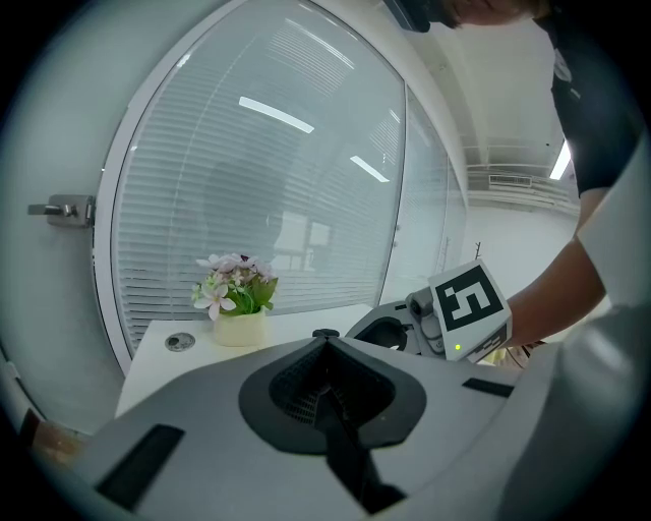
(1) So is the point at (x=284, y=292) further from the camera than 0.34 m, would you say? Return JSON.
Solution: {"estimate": true}
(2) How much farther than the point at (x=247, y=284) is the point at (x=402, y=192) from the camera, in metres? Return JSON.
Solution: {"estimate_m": 0.462}
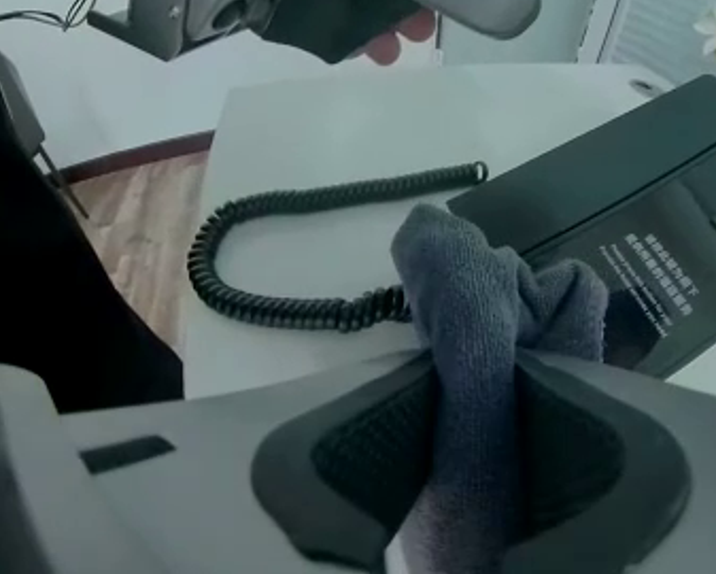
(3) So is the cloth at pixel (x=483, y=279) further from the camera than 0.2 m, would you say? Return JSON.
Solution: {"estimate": false}
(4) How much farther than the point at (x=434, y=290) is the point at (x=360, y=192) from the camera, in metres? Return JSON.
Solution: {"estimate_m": 0.082}
